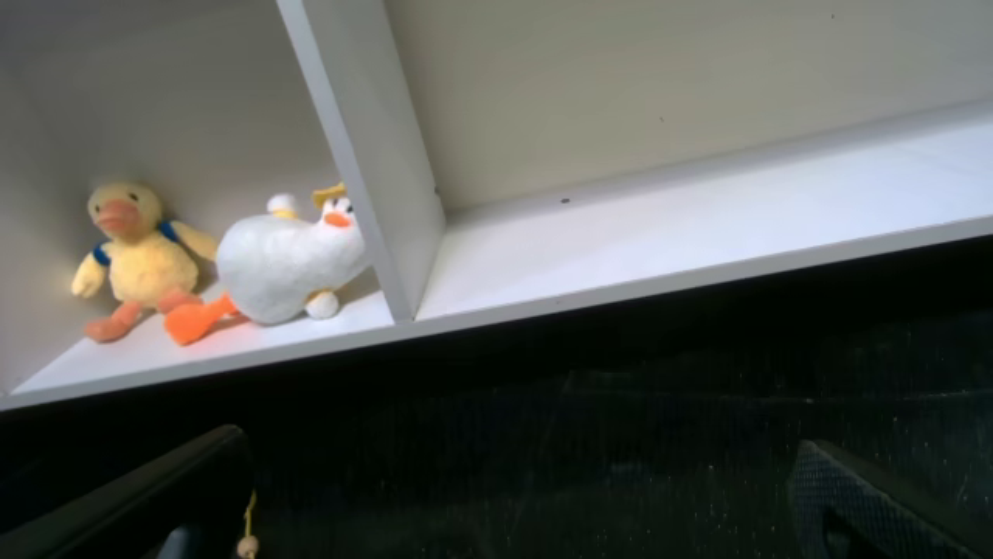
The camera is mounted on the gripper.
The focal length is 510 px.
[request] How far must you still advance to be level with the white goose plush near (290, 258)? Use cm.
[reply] approx. 22.6cm
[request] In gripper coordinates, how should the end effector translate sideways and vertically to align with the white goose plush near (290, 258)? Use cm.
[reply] 13.8cm to the left / 6.9cm down
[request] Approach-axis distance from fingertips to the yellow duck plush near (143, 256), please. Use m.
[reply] approx. 0.302m
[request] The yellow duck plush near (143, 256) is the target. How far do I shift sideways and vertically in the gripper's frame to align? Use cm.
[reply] 29.8cm to the left / 10.5cm down
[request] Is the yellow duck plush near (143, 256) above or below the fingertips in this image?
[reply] above
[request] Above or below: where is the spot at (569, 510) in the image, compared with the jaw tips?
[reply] below
